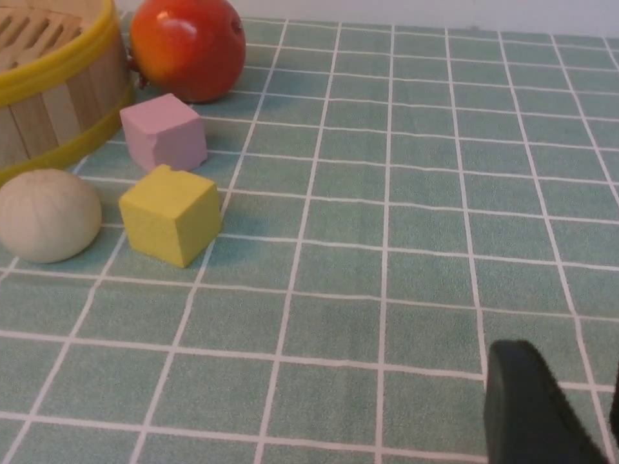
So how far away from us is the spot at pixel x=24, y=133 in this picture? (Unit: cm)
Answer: Maybe 34.7 cm.
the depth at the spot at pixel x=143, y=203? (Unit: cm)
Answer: Around 29.6 cm.
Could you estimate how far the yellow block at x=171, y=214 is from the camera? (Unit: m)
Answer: It's 0.290 m away.
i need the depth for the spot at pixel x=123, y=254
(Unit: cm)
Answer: Close to 32.0 cm.
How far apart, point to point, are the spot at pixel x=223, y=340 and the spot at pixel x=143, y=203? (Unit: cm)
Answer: Around 7.9 cm, point to point.
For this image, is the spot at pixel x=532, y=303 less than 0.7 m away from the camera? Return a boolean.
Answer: true
